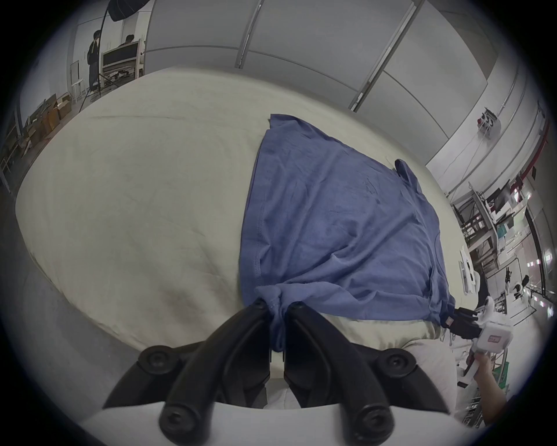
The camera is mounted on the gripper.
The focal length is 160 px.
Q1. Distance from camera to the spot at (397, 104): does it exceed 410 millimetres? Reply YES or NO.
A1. YES.

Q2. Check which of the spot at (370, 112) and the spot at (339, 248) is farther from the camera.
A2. The spot at (370, 112).

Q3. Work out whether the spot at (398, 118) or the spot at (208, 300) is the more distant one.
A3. The spot at (398, 118).

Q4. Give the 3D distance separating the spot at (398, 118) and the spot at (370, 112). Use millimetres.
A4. Approx. 307 millimetres.

